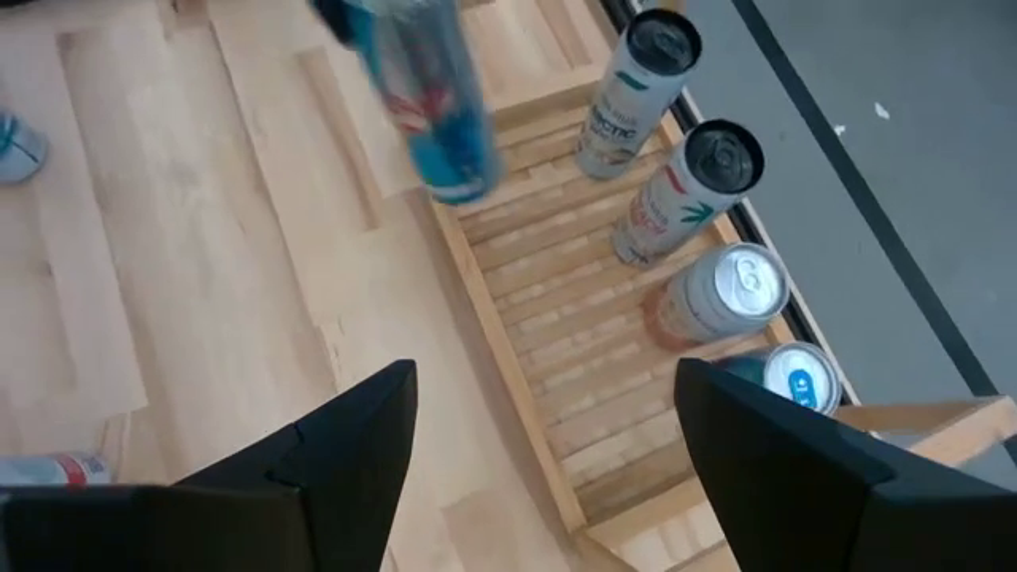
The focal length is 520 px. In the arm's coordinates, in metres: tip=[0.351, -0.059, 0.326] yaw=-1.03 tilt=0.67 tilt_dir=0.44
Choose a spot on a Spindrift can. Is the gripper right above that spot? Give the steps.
Spindrift can: pixel (658, 50)
Spot straight below the gripper: (483, 435)
Offset right in the picture: about 0.109 m
Offset up in the picture: about 0.252 m
Picture right, in the arm's axes = (cos(yaw), sin(yaw)) = (cos(-1.03), sin(-1.03)) = (0.515, -0.857)
Picture up, in the arm's axes = (-sin(yaw), cos(yaw)) = (0.857, 0.515)
Move = offset right * picture right + offset up * picture up = 0.109 * (0.515, -0.857) + 0.252 * (0.857, 0.515) = (0.272, 0.036) m
Goal = tip + move = (0.351, -0.059) + (0.272, 0.036) = (0.623, -0.023) m
Distance to move = sqrt(0.272^2 + 0.036^2) = 0.274 m
Lined up (within 0.02 m)? 0.274 >= 0.02, so no
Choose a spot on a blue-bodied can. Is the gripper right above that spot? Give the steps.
Blue-bodied can: pixel (404, 32)
Spot straight below the gripper: (483, 435)
Offset right in the picture: about -0.050 m
Offset up in the picture: about 0.165 m
Picture right, in the arm's axes = (cos(yaw), sin(yaw)) = (cos(-1.03), sin(-1.03)) = (0.515, -0.857)
Picture up, in the arm's axes = (-sin(yaw), cos(yaw)) = (0.857, 0.515)
Move = offset right * picture right + offset up * picture up = -0.050 * (0.515, -0.857) + 0.165 * (0.857, 0.515) = (0.116, 0.128) m
Goal = tip + move = (0.351, -0.059) + (0.116, 0.128) = (0.467, 0.069) m
Distance to move = sqrt(0.116^2 + 0.128^2) = 0.173 m
Lined up (within 0.02 m)? 0.173 >= 0.02, so no
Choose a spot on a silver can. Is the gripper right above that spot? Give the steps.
Silver can: pixel (725, 294)
Spot straight below the gripper: (483, 435)
Offset right in the picture: about 0.155 m
Offset up in the picture: about 0.088 m
Picture right, in the arm's axes = (cos(yaw), sin(yaw)) = (cos(-1.03), sin(-1.03)) = (0.515, -0.857)
Picture up, in the arm's axes = (-sin(yaw), cos(yaw)) = (0.857, 0.515)
Move = offset right * picture right + offset up * picture up = 0.155 * (0.515, -0.857) + 0.088 * (0.857, 0.515) = (0.155, -0.088) m
Goal = tip + move = (0.351, -0.059) + (0.155, -0.088) = (0.506, -0.147) m
Distance to move = sqrt(0.155^2 + (-0.088)^2) = 0.178 m
Lined up (within 0.02 m)? 0.178 >= 0.02, so no
